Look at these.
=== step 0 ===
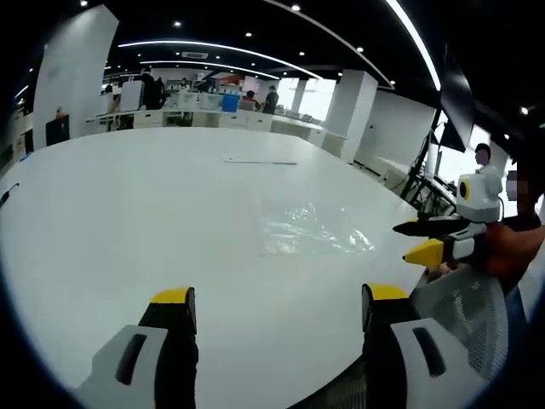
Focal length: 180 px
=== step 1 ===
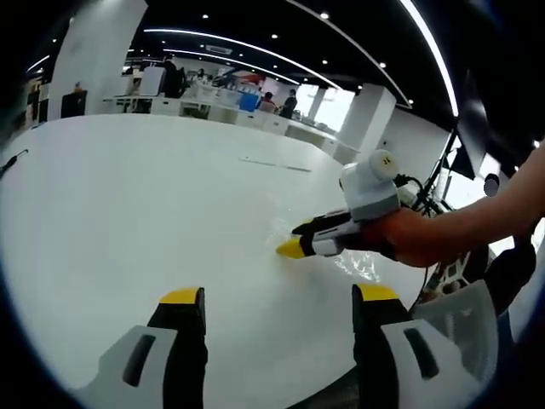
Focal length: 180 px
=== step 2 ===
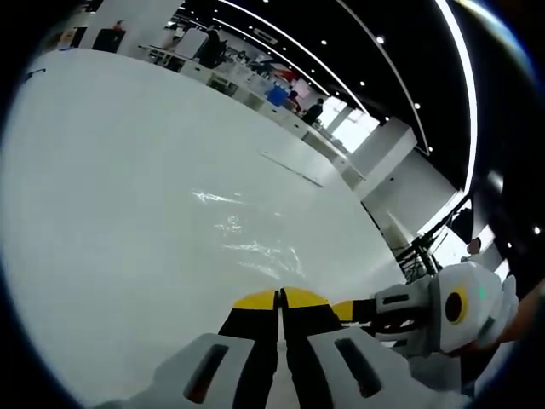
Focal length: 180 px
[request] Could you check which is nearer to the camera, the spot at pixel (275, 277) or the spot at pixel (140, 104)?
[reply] The spot at pixel (275, 277).
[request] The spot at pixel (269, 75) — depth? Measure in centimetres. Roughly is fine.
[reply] 470 centimeters.
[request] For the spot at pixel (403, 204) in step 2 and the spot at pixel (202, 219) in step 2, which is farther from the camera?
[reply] The spot at pixel (403, 204) in step 2.
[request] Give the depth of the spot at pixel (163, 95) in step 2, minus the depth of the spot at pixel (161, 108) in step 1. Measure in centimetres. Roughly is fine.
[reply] -113 centimeters.
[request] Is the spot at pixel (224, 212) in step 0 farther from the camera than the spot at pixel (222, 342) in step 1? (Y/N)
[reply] Y.
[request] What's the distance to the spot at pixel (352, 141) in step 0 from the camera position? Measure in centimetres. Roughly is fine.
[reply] 399 centimeters.
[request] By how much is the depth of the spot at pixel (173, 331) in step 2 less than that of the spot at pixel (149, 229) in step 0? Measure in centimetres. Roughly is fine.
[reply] 13 centimeters.
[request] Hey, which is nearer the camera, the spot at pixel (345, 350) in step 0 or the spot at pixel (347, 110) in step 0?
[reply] The spot at pixel (345, 350) in step 0.
